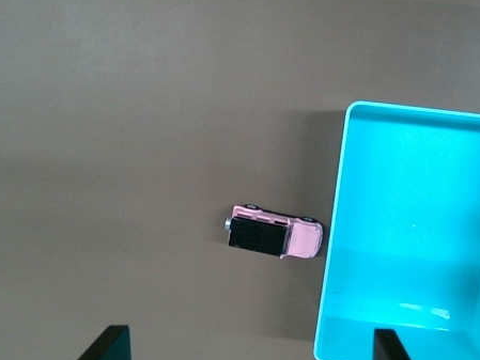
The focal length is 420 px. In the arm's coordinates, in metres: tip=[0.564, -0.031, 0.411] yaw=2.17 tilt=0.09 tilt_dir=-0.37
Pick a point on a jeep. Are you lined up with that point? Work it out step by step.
Jeep: at (273, 235)
Going straight down, the gripper lands at: (293, 181)
Gap right in the image ≈ -0.023 m
Gap up in the image ≈ -0.060 m
Image right, in the arm's axes = (cos(yaw), sin(yaw)) = (cos(2.17), sin(2.17)) = (-0.564, 0.826)
Image up, in the arm's axes = (-sin(yaw), cos(yaw)) = (-0.826, -0.564)
Move = gap right · image right + gap up · image up = -0.023 · (-0.564, 0.826) + (-0.060) · (-0.826, -0.564) = (0.063, 0.015) m
Target = tip + move = (0.564, -0.031) + (0.063, 0.015) = (0.627, -0.016) m
Distance to move = √(0.063² + 0.015²) = 0.065 m
Lined up (within 0.02 m)? 0.065 ≥ 0.02, so no
